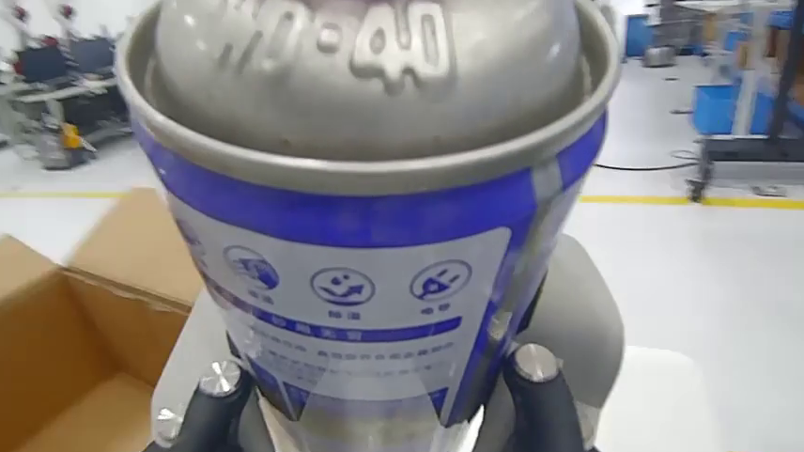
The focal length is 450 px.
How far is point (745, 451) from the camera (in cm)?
103.9
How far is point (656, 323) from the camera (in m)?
1.492
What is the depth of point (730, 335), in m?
1.380
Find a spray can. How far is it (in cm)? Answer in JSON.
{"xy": [366, 98], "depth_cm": 4.6}
